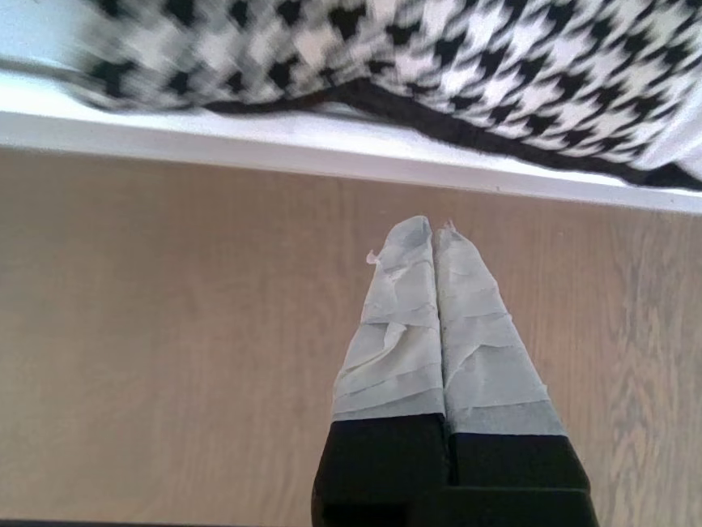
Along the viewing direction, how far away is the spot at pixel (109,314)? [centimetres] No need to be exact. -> ~36 centimetres
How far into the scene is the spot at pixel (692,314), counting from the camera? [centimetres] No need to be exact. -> ~51 centimetres
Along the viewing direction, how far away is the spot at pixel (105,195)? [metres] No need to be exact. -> ~0.35 metres
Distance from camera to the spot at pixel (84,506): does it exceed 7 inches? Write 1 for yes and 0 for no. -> 1
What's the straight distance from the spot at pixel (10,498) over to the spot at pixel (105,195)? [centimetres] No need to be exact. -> ~20 centimetres
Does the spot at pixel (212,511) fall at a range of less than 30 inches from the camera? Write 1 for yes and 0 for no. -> 1
